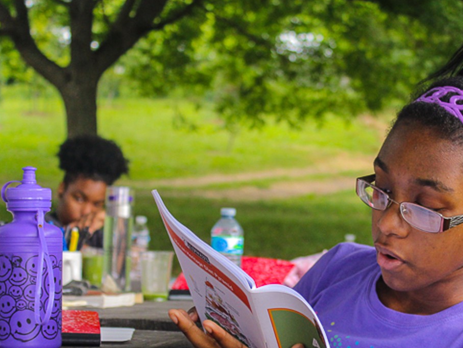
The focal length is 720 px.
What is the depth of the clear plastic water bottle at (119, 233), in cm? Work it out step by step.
Opposite edges: (119, 186), (116, 293)
Physical span ~ 37.8 cm
Span in pixels = sqrt((119 - 116)**2 + (293 - 186)**2) = 107 px
Depth = focal length * physical span / span in pixels = 720 * 37.8 / 107 = 254.4 cm
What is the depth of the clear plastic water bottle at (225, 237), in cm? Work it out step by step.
Opposite edges: (233, 208), (233, 262)
Physical span ~ 19.9 cm
Span in pixels = 262 - 208 = 54 px
Depth = focal length * physical span / span in pixels = 720 * 19.9 / 54 = 265.3 cm
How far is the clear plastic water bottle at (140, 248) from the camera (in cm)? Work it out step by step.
Opposite edges: (143, 215), (135, 292)
Physical span ~ 34.6 cm
Span in pixels = sqrt((143 - 135)**2 + (292 - 215)**2) = 77 px
Depth = focal length * physical span / span in pixels = 720 * 34.6 / 77 = 323.5 cm
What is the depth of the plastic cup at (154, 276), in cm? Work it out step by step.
Opposite edges: (157, 251), (156, 301)
Physical span ~ 18.5 cm
Span in pixels = sqrt((157 - 156)**2 + (301 - 251)**2) = 50 px
Depth = focal length * physical span / span in pixels = 720 * 18.5 / 50 = 266.4 cm
